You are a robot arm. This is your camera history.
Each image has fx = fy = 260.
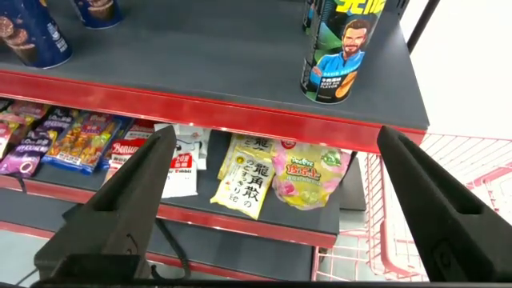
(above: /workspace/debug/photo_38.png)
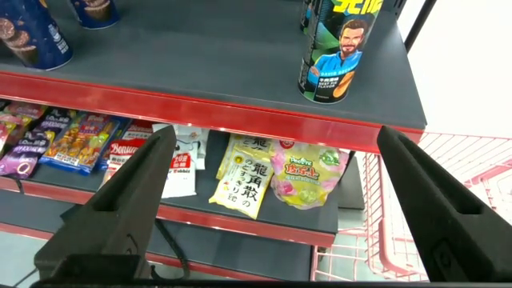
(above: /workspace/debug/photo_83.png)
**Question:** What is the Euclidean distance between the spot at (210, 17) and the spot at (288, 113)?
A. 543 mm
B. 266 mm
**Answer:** B

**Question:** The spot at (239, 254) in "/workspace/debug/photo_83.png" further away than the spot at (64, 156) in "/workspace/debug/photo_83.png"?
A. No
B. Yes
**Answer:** B

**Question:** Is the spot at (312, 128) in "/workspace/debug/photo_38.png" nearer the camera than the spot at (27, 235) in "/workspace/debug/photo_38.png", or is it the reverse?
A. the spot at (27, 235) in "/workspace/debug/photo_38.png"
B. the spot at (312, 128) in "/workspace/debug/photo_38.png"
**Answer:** B

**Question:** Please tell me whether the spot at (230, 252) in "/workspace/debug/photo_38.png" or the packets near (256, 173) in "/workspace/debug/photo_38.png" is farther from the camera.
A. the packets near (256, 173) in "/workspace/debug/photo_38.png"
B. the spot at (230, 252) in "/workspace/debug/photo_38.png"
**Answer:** B

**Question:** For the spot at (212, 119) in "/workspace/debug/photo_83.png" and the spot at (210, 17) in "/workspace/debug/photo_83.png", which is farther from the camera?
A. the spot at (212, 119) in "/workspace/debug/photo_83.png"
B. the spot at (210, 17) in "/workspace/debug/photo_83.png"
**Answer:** B

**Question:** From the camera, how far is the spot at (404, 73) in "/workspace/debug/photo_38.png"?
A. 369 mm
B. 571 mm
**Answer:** A

